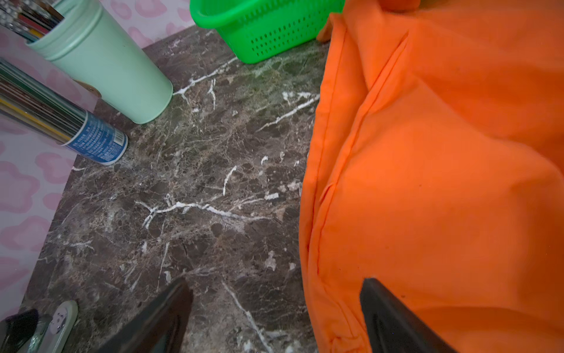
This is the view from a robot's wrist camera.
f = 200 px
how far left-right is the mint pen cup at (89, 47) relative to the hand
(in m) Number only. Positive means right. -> -0.254
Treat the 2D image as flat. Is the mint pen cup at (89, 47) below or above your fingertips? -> above
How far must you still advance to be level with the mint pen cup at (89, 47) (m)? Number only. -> 0.249
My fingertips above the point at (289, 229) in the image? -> no
